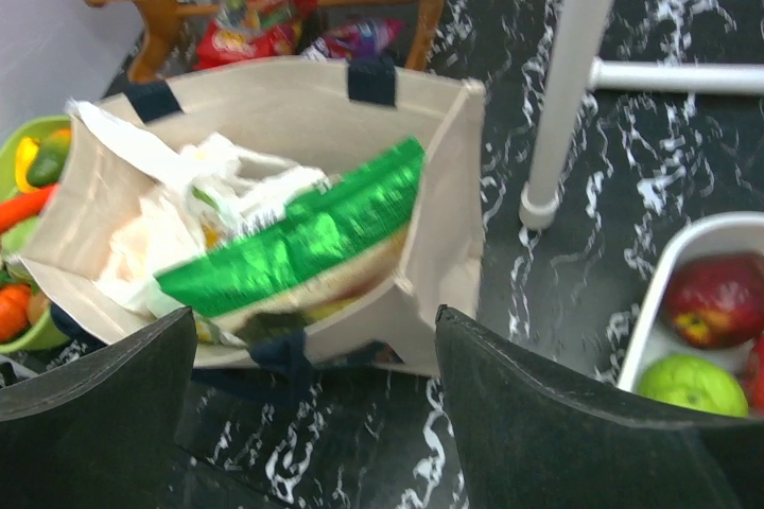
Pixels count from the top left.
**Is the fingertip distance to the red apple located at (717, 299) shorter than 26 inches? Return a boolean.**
True

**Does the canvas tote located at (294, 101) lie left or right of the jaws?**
Left.

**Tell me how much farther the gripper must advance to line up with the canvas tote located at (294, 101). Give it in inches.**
9.6 inches.

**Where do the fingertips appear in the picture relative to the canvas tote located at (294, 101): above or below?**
Below.

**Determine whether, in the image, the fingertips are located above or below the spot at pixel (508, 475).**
Above.

